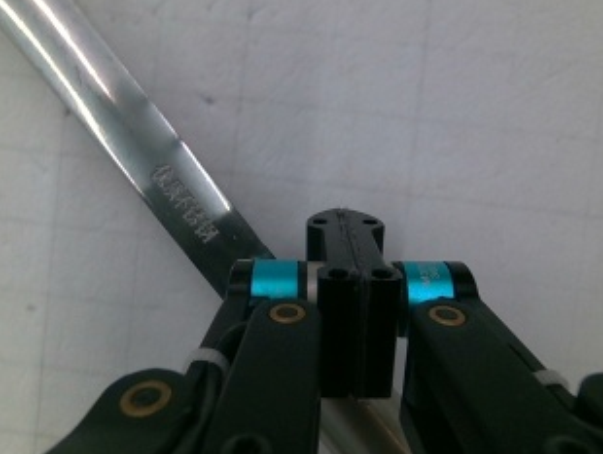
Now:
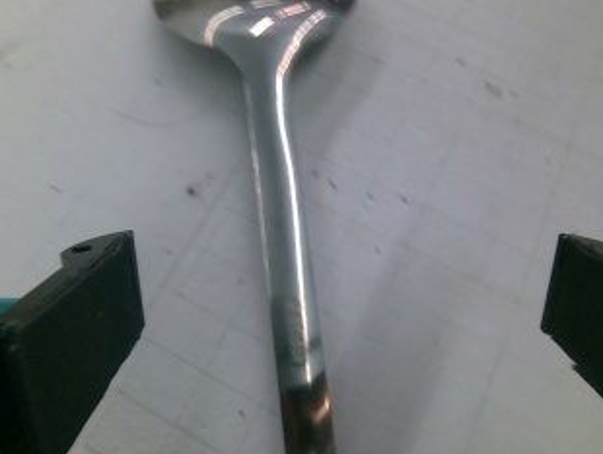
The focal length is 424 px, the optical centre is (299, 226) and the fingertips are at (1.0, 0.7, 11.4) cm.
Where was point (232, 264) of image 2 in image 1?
[10, 289]
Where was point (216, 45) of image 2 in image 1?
out of view
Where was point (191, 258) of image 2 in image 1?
out of view
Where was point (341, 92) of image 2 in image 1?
out of view
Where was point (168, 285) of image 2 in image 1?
out of view
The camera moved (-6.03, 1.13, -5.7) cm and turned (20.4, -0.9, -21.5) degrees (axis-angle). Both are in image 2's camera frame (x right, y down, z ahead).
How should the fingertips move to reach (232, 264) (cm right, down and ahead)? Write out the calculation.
Same point in image 1: (10, 289)
Lens distortion: small
Corrected for the turn = (10, 289) rotated by (-20.4, 0.9, 21.5) degrees = (-33, 329)
Parallax in x = -33 - 232 = -265 px
Pixels from centre = -33 - 299 = -332 px
Depth = (focal length * move right - pixels from centre * move ahead) / parallax = (424 * (-6.03) - (-332) * (-5.7)) / (-265) = (-2556.72 - 1892.4) / (-265) = -4449.12 / (-265) = 16.8 cm
Right of the camera = (x - centre x) * depth / focal length = (232 - 299) * 16.8 / 424 = -2.7 cm
Down from the camera = (y - centre y) * depth / focal length = (264 - 226) * 16.8 / 424 = 1.5 cm
Offset = (right, down, depth) - fingertips = (-2.7, 1.5, 16.8) - (1.0, 0.7, 11.4) = (-3.7, 0.8, 5.4) cm
Between the fingers? no
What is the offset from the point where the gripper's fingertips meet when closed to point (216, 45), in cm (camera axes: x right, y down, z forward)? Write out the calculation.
Same point in image 1: out of view, so can't triangulate
Depth by eye ≈ 19.3 cm
Right of the camera = (x - centre x) * depth / focal length = (216 - 299) * 19.3 / 424 = -3.8 cm
Down from the camera = (y - centre y) * depth / focal length = (45 - 226) * 19.3 / 424 = -8.2 cm
Offset = (right, down, depth) - fingertips = (-3.8, -8.2, 19.3) - (1.0, 0.7, 11.4) = (-4.8, -8.9, 7.9) cm
Between the fingers? no
